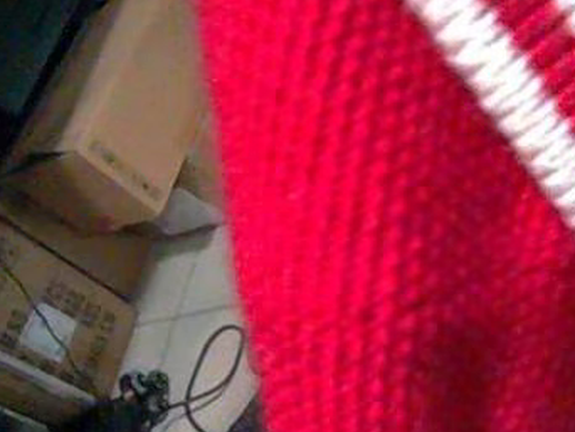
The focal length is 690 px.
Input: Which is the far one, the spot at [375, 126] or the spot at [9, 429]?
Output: The spot at [9, 429] is further.
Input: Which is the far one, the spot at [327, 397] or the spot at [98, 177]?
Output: The spot at [98, 177] is further.
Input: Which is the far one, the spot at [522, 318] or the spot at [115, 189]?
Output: The spot at [115, 189] is further.
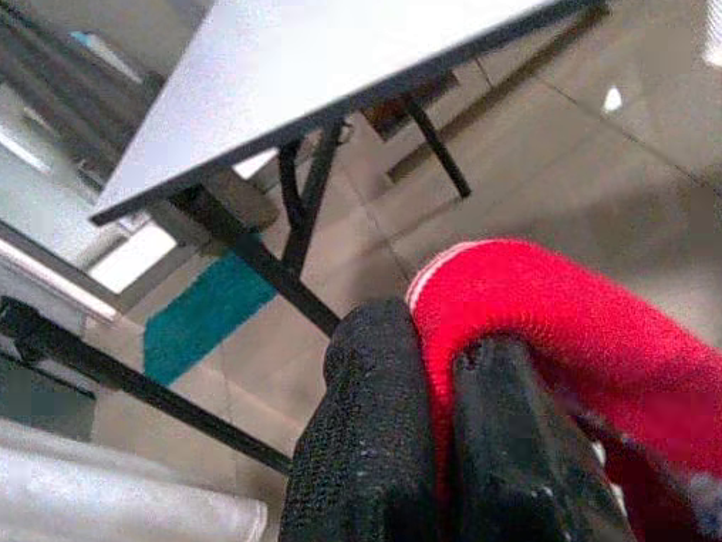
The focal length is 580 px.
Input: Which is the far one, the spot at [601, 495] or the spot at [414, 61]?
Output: The spot at [414, 61] is further.
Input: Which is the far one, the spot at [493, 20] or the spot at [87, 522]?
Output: The spot at [87, 522] is further.
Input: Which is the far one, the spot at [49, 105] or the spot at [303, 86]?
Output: The spot at [49, 105] is further.
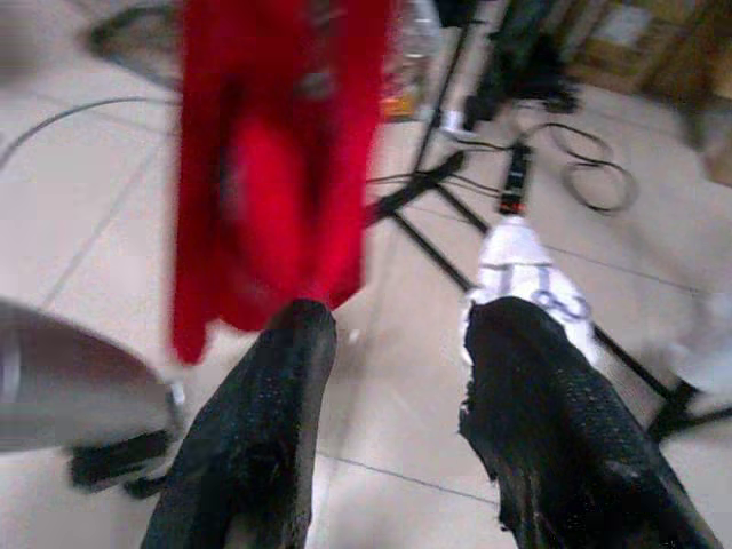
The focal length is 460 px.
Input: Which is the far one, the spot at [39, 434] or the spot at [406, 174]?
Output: The spot at [406, 174] is further.
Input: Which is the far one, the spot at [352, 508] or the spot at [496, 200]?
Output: The spot at [496, 200] is further.
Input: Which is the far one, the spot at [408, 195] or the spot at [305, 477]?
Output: The spot at [408, 195] is further.
